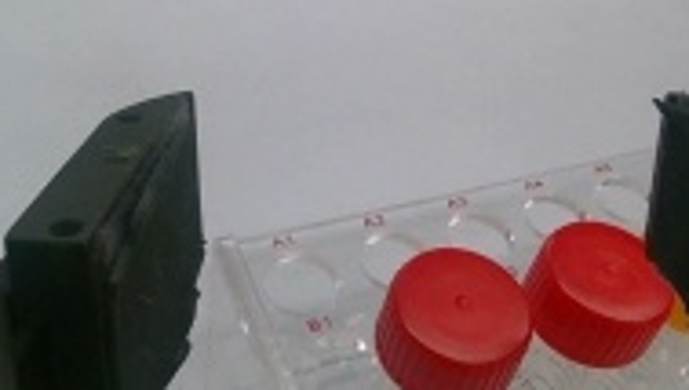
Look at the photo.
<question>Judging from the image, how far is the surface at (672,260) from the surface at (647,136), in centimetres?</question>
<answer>26.4</answer>
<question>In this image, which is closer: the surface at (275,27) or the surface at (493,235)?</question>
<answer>surface at (493,235)</answer>
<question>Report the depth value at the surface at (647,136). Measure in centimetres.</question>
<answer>35.1</answer>
